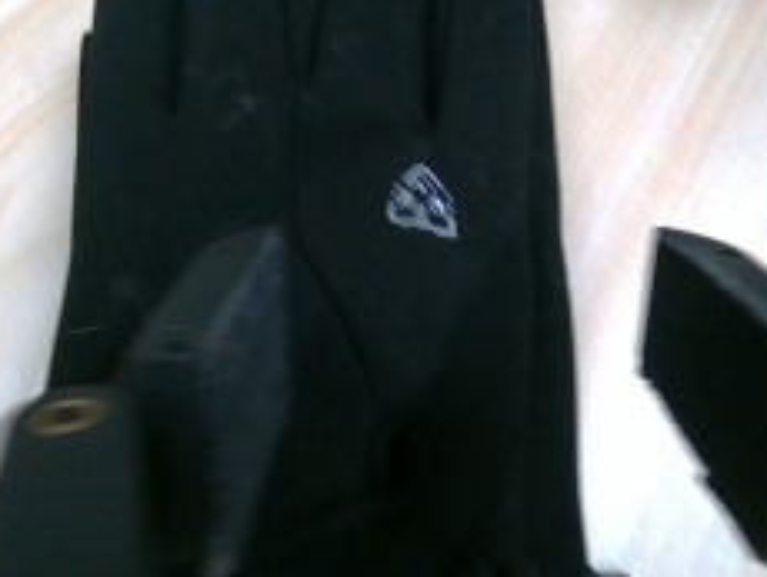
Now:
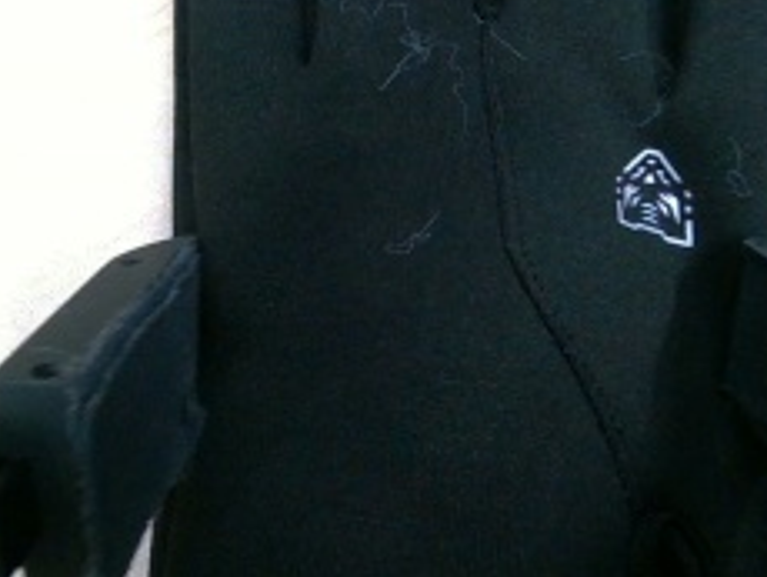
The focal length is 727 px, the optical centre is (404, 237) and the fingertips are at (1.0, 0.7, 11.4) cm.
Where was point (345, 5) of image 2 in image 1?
[200, 75]
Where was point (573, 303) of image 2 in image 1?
[346, 274]
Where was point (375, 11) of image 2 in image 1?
[220, 80]
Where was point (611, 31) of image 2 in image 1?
[386, 94]
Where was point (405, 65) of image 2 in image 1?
[239, 115]
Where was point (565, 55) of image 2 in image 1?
[352, 109]
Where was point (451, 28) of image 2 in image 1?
[273, 92]
